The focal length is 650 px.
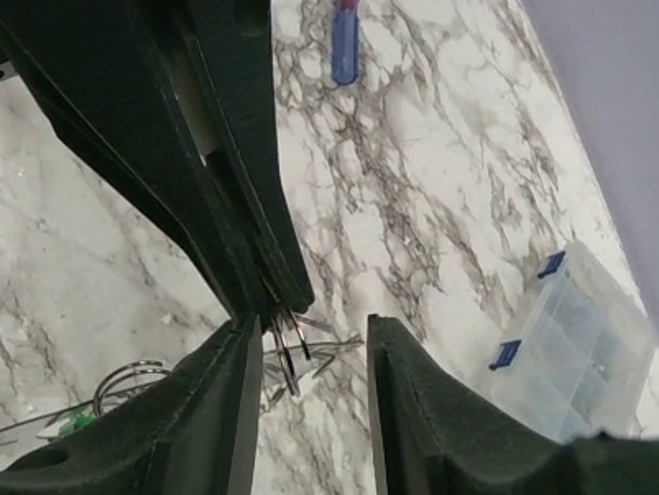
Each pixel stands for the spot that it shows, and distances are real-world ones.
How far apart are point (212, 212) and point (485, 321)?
46.5cm

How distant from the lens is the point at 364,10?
2.031 ft

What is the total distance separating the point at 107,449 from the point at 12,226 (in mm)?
359

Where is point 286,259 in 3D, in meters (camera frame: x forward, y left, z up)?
(0.152, 0.010, -0.003)

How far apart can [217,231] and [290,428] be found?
1.068ft

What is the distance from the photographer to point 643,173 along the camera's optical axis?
2.288ft

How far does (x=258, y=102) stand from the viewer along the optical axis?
130mm

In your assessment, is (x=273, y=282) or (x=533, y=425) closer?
(x=273, y=282)

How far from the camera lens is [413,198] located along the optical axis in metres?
0.571

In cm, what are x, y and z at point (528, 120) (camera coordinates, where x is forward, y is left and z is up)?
(70.0, -21.7, 13.8)

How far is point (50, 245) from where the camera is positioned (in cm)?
39.8

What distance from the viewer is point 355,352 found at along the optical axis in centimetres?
48.5

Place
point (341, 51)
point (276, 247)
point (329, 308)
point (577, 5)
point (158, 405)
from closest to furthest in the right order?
point (158, 405)
point (276, 247)
point (329, 308)
point (341, 51)
point (577, 5)

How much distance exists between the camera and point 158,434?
0.261 feet

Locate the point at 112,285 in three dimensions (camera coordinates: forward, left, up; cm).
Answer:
(41.0, 13.7, -2.4)

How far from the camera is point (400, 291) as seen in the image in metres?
0.528

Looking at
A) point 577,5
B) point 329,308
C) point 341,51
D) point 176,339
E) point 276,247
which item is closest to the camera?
point 276,247

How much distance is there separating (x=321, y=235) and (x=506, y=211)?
0.729ft

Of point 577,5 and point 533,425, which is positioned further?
point 577,5

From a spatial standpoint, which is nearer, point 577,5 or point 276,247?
point 276,247

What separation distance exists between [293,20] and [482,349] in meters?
0.331

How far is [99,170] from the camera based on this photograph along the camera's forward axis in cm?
17.1

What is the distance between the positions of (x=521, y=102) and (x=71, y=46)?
2.178 feet
